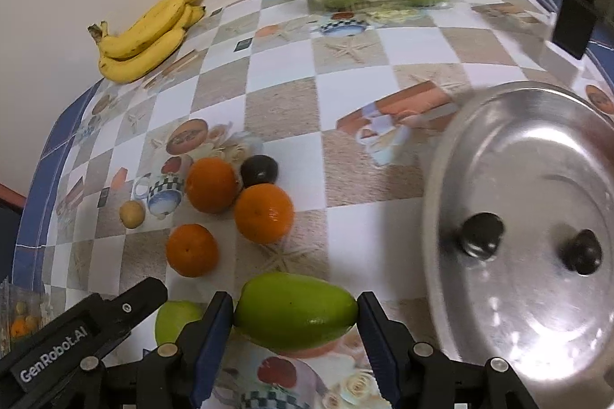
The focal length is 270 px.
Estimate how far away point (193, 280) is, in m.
0.195
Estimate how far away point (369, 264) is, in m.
0.158
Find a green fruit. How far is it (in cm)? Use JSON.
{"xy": [287, 312], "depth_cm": 10.5}
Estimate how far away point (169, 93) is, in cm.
27.9
